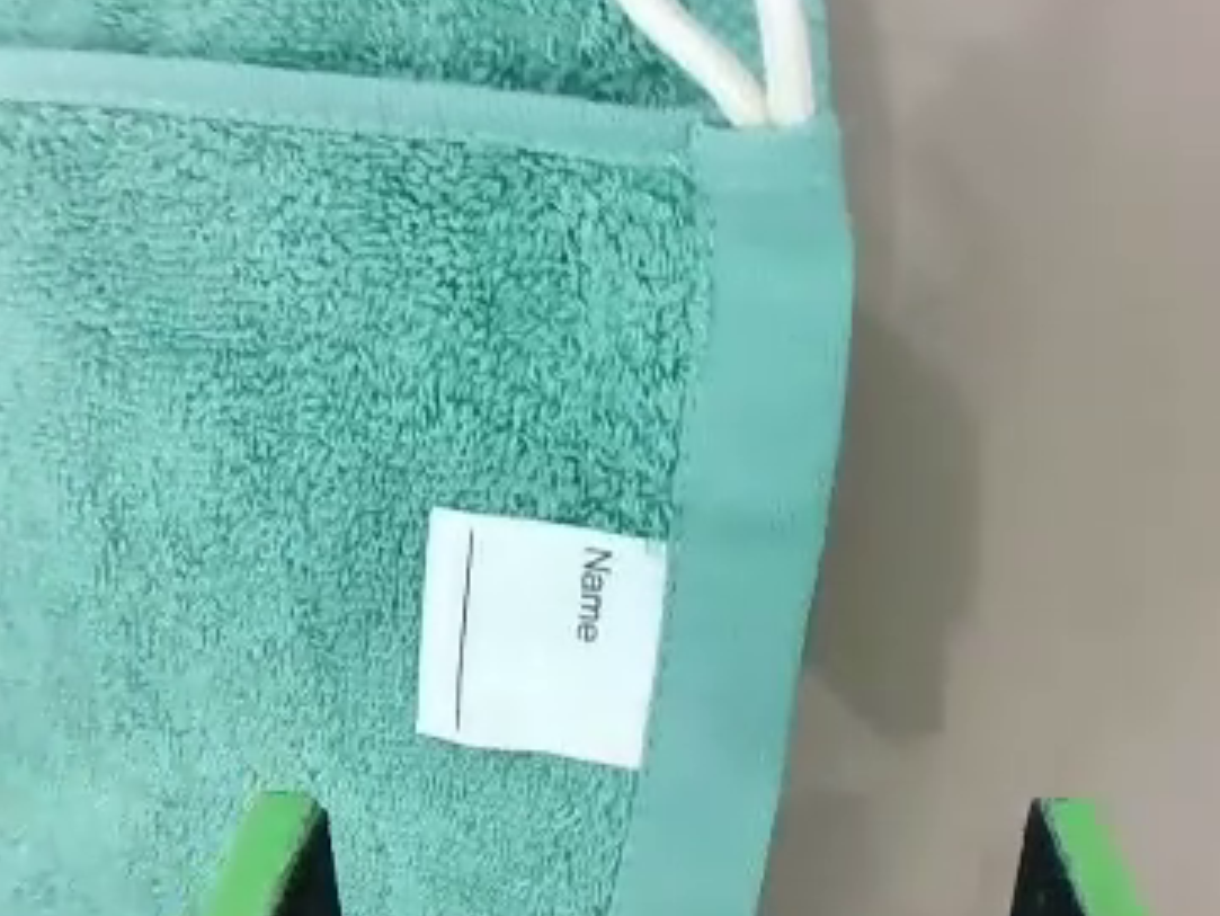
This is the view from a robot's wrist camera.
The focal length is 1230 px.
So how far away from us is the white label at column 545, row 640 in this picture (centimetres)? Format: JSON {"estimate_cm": 15.9}
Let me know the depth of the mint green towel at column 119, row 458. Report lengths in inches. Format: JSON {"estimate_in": 6.3}
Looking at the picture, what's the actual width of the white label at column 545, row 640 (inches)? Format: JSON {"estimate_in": 1.2}
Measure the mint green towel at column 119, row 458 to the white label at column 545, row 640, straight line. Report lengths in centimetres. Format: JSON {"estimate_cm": 6.6}
